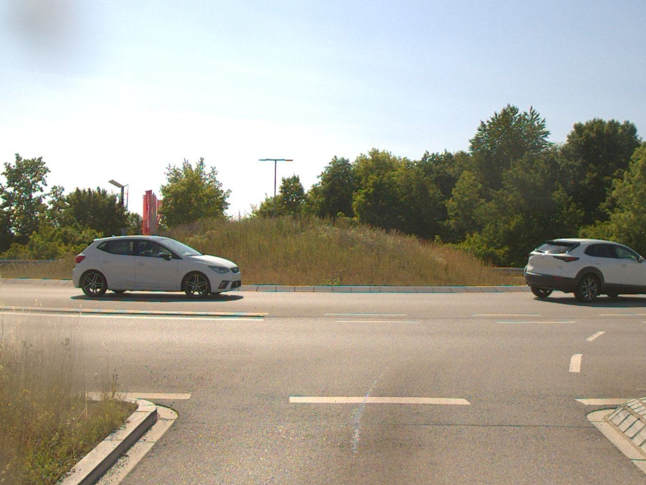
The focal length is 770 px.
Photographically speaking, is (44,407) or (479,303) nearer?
(44,407)

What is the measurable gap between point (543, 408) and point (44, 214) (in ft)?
210

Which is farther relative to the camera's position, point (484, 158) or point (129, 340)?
point (484, 158)

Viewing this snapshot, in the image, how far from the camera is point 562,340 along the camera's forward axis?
444 inches

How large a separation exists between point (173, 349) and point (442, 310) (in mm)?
7375

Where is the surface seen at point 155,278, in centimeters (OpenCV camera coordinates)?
(-395, 81, 1832)

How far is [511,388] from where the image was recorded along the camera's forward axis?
763 cm

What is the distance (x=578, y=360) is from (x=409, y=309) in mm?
6604

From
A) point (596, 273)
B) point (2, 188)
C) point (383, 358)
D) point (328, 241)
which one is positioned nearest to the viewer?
point (383, 358)

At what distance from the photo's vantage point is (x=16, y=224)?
64102mm

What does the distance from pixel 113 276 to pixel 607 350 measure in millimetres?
12009

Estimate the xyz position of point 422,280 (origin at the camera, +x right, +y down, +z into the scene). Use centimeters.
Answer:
(339, 124, 2648)

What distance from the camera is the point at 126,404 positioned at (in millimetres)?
6018

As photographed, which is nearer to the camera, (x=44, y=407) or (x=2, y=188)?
(x=44, y=407)

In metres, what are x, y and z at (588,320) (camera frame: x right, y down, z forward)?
(4.86, 1.37, 14.16)

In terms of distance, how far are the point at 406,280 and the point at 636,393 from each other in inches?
733

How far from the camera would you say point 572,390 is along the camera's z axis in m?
7.49

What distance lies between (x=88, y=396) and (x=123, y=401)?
0.82 metres

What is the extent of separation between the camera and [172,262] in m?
18.3

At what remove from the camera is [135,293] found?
1957cm

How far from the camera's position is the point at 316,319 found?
13.6 meters

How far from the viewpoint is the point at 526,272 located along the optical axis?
64.7ft

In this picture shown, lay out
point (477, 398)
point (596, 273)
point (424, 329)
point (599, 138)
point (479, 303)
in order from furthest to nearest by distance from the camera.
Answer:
point (599, 138) → point (596, 273) → point (479, 303) → point (424, 329) → point (477, 398)
